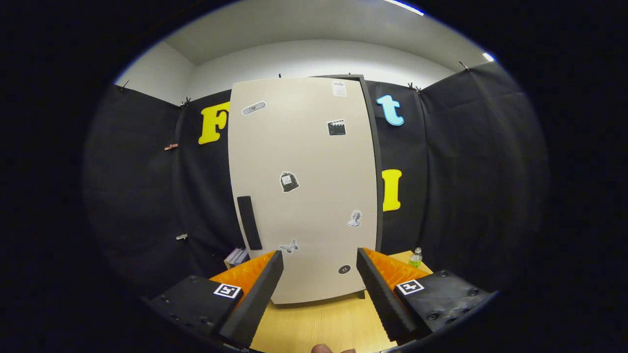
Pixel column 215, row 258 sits 82.0 centimeters from the camera.
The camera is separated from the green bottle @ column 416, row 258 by 57.1 centimeters.
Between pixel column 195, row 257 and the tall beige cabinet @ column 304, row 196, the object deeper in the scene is pixel column 195, row 257.
